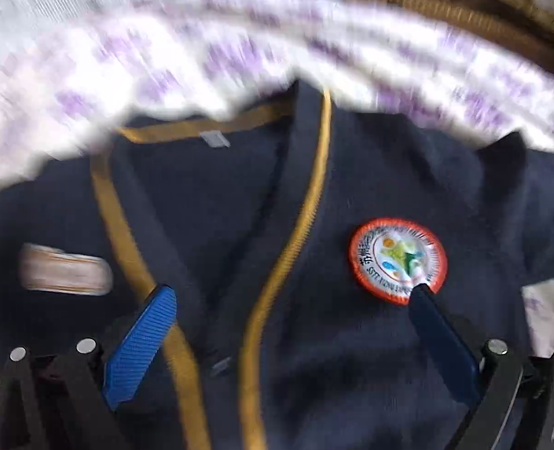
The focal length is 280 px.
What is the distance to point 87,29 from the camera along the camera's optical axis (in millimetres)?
254

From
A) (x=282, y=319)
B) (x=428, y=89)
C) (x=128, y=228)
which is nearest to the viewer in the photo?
(x=282, y=319)

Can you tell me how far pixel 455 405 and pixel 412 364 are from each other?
0.120 ft

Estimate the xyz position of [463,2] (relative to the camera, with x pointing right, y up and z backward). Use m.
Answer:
(0.323, 0.384, -0.290)

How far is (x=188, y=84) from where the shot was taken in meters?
0.212

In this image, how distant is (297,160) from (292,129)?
23 millimetres

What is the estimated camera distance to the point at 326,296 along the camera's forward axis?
0.126 metres

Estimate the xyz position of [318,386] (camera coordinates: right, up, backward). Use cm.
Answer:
(1.8, -7.2, -11.0)

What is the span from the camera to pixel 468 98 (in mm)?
188

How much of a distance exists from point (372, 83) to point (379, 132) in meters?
0.062

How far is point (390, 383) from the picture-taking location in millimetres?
107

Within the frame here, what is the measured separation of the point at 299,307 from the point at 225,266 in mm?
43

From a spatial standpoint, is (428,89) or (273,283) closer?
(273,283)

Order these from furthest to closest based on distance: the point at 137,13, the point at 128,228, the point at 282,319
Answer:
the point at 137,13 → the point at 128,228 → the point at 282,319

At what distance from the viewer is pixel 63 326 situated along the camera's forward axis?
0.111 metres

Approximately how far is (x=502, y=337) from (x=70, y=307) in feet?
0.779

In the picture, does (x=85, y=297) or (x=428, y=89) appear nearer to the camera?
(x=85, y=297)

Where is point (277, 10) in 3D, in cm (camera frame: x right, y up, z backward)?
(-0.2, 21.3, -22.3)

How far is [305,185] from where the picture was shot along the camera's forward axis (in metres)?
0.153

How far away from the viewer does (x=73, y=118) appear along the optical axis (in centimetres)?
19.6

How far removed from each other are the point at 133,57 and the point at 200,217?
0.700 ft

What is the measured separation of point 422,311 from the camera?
9.3cm

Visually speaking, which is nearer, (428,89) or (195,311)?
(195,311)
